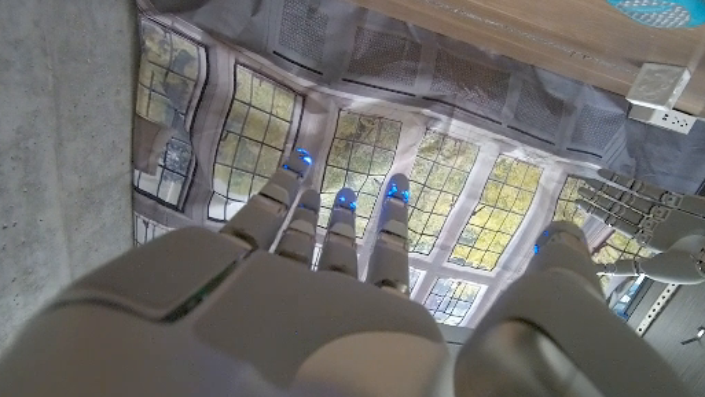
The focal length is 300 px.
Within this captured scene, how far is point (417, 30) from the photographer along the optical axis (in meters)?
0.739

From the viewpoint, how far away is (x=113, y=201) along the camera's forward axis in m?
0.804

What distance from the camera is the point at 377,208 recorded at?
85.4 cm

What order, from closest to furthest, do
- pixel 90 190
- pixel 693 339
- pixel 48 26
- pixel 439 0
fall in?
pixel 439 0
pixel 48 26
pixel 90 190
pixel 693 339

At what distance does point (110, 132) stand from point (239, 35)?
36.7 cm

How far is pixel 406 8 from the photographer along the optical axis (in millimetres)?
598

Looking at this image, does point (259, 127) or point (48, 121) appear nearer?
point (48, 121)

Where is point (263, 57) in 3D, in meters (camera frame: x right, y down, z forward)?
(-0.209, -0.311, 0.741)

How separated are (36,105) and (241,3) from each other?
1.369ft

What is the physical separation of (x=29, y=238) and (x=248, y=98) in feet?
1.554

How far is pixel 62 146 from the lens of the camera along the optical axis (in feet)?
2.031

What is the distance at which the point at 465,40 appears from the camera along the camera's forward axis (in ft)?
2.404

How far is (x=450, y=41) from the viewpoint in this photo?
0.748m

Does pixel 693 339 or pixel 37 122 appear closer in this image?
pixel 37 122

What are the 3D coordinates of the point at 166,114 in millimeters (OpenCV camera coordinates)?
(-445, -187, 768)

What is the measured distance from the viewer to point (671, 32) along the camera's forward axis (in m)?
0.317

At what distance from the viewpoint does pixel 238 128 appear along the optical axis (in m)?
0.762

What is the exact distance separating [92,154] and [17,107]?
0.635ft

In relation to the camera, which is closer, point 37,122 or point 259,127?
point 37,122

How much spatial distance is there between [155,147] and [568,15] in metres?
0.885

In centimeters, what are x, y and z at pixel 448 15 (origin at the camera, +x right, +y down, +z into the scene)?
(17.7, -30.7, 54.7)

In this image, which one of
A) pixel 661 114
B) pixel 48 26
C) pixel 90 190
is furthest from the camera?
pixel 661 114

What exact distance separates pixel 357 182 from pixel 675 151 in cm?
95.7
